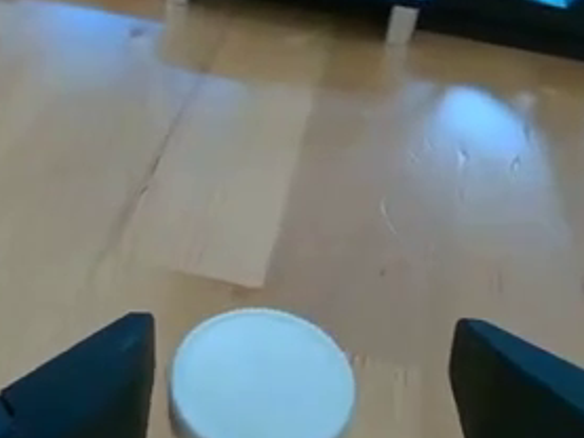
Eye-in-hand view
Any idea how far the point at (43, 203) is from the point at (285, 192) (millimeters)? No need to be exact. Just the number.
77
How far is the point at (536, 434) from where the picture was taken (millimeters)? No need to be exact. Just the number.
82
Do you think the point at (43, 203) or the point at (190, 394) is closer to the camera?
point at (190, 394)
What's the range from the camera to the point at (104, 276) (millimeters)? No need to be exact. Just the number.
187
